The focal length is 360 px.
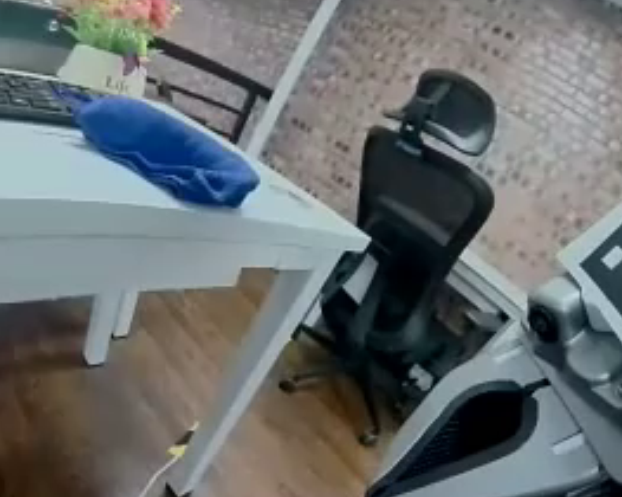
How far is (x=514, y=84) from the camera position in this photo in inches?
73.95

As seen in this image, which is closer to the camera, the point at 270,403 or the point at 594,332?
the point at 594,332

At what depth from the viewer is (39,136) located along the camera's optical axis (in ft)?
0.867

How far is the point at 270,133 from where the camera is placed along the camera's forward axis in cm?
263.4

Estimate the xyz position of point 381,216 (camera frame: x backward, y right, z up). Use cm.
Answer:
(-118.0, 22.4, 10.5)

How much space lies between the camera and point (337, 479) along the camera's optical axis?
996mm

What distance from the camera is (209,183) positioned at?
0.284 m

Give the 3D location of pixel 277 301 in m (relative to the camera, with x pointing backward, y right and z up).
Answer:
(-0.548, -0.050, -0.080)

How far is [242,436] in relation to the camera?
3.167 feet

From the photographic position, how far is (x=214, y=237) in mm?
297

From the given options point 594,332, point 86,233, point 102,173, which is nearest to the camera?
point 594,332

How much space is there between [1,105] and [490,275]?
170.7 centimetres

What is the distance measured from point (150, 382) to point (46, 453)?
1.300 feet

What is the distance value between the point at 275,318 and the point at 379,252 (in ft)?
2.278

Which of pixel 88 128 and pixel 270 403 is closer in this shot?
pixel 88 128

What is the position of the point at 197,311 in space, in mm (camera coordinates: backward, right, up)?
(-1450, -477, -249)

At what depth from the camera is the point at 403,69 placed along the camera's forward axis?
2.208 m

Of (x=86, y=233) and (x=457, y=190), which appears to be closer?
(x=86, y=233)

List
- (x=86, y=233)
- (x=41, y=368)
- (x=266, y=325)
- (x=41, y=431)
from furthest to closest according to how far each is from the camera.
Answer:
(x=41, y=368)
(x=41, y=431)
(x=266, y=325)
(x=86, y=233)

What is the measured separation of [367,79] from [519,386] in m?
2.464

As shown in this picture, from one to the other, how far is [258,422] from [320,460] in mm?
248

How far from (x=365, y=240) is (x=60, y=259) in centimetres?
38.7

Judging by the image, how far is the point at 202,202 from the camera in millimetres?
278
